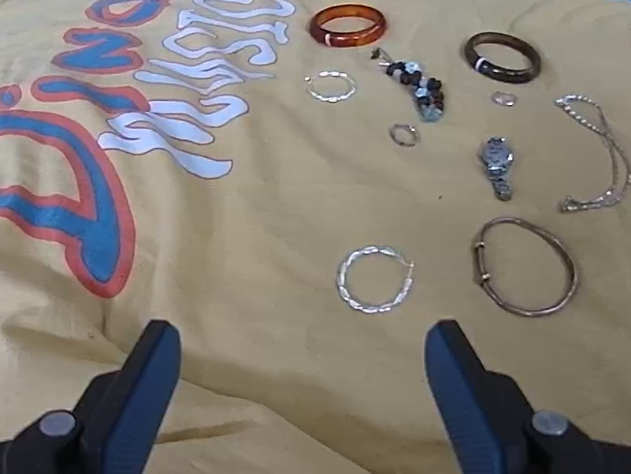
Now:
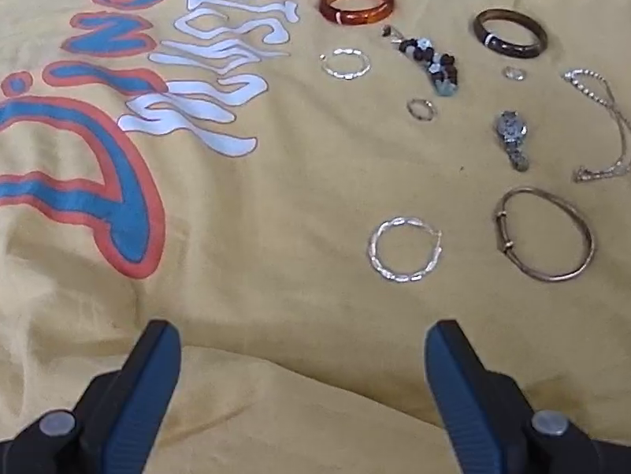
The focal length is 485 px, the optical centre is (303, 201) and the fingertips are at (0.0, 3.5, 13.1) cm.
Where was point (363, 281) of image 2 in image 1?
[330, 311]
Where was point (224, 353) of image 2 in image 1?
[184, 378]
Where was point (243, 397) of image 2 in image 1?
[215, 415]
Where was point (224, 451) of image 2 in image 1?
[204, 461]
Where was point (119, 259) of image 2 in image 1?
[88, 277]
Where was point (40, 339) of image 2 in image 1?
[7, 351]
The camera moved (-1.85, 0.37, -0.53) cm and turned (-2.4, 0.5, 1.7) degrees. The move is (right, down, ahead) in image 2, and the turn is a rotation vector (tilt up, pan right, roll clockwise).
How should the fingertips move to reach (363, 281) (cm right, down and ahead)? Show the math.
Match in image 1: (330, 311)
Lens distortion: small
Without the rotation = (330, 311) rotated by (2.4, -0.5, -1.7) degrees = (328, 289)
Disparity in x = 328 - 363 = -35 px
Pixels from centre = 328 - 303 = 25 px
Depth = (focal length · move right - pixels from centre · move ahead) / disparity = (485 · (-1.85) - 25 · (-0.53)) / (-35) = (-897.25 - (-13.25)) / (-35) = -884 / (-35) = 25.3 cm
Right of the camera = (x - centre x) · depth / focal length = (363 - 303) · 25.3 / 485 = 3.1 cm
Down from the camera = (y - centre y) · depth / focal length = (281 - 201) · 25.3 / 485 = 4.2 cm
From the fingertips = (right, down, depth) - fingertips = (3.1, 4.2, 25.3) - (0.0, 3.5, 13.1) = (3.1, 0.7, 12.2) cm
Between the fingers? no
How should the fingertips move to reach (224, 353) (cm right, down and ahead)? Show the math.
Match in image 1: (184, 378)
Lens distortion: too large to triangulate
Depth by eye ≈ 21.1 cm
Right of the camera ≈ -3.6 cm
Down from the camera ≈ 6.9 cm
From the fingertips = (right, down, depth) - fingertips = (-3.6, 6.9, 21.1) - (0.0, 3.5, 13.1) = (-3.6, 3.4, 8.0) cm
Between the fingers? no
